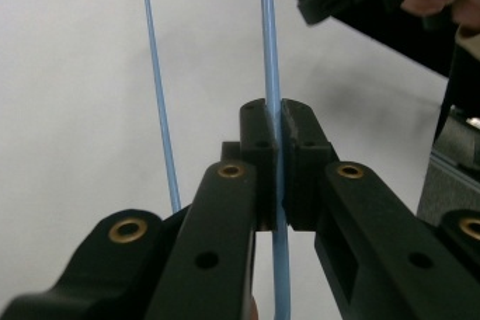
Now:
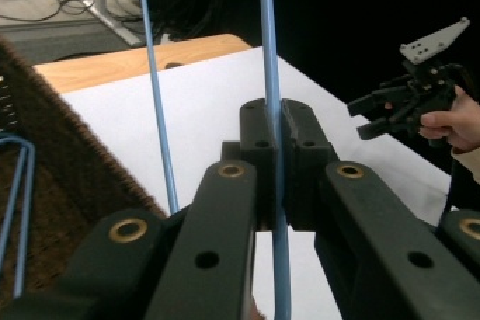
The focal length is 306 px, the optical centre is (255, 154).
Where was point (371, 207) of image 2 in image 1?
on the gripper
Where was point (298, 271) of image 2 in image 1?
hidden
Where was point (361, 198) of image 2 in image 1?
on the gripper
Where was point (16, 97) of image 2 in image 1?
out of view
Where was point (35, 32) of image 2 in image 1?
out of view
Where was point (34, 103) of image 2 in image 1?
out of view
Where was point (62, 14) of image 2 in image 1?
out of view
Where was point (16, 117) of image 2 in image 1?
out of view
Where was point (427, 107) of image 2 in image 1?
out of view
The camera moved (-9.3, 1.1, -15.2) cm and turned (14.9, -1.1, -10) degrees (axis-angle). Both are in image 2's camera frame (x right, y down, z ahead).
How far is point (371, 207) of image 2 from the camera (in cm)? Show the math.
Same point in image 1: it moves with the camera, so can't triangulate
Depth ≈ 6.5 cm
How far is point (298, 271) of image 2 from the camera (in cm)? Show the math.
Same point in image 1: hidden, so can't triangulate
Depth ≈ 34.0 cm
